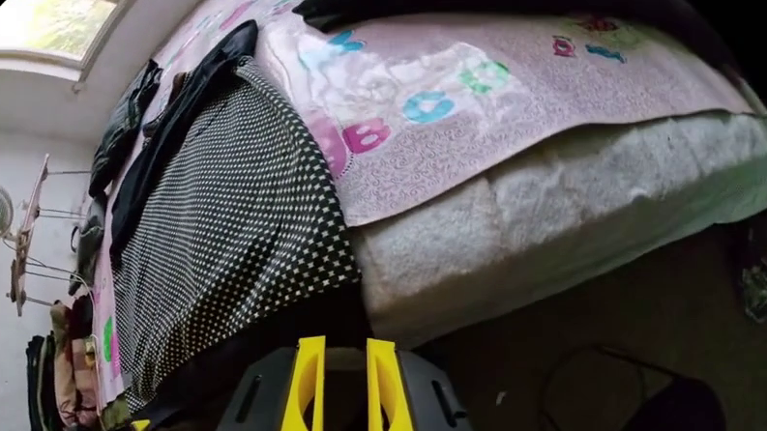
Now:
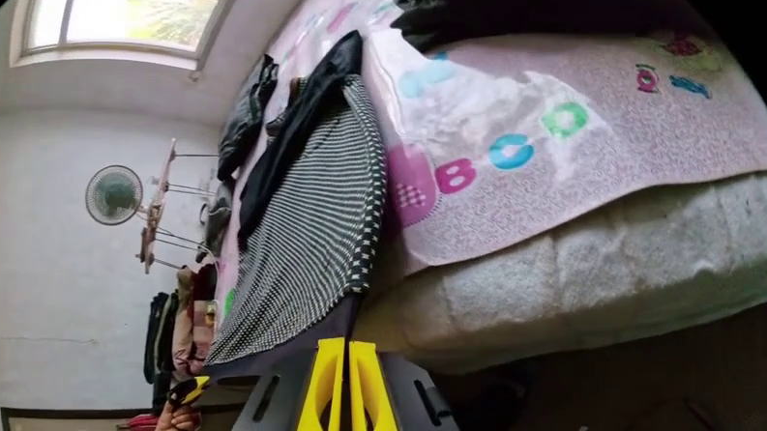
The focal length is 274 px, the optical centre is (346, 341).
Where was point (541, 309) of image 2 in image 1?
[488, 254]
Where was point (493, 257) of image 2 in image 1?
[423, 208]
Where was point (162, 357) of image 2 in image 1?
[47, 413]
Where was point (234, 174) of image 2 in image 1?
[107, 189]
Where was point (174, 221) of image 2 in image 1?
[45, 251]
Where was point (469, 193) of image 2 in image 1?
[385, 149]
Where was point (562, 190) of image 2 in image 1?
[491, 135]
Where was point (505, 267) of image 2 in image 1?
[439, 217]
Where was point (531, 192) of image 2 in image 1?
[456, 140]
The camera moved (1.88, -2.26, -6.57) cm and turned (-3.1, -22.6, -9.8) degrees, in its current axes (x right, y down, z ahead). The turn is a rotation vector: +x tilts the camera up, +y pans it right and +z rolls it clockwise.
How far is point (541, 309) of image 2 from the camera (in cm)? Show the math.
Same point in image 1: (488, 254)
Lens distortion: too large to triangulate
Estimated depth ≈ 19.0 cm
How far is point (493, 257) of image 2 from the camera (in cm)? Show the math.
Same point in image 1: (423, 208)
Lens distortion: too large to triangulate
Estimated depth ≈ 21.6 cm
